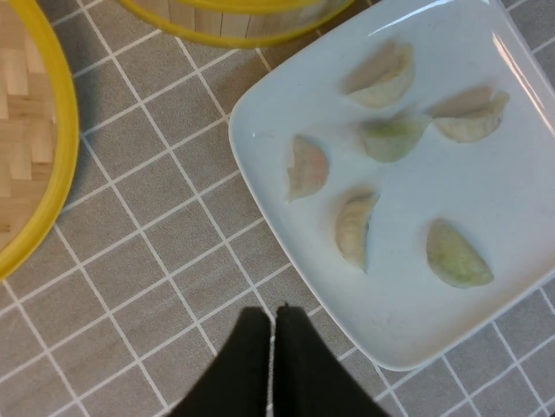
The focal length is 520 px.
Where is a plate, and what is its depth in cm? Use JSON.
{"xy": [518, 186], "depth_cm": 39.8}
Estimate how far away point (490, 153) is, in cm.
39.7
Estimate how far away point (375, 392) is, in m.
0.388
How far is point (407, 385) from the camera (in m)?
0.391
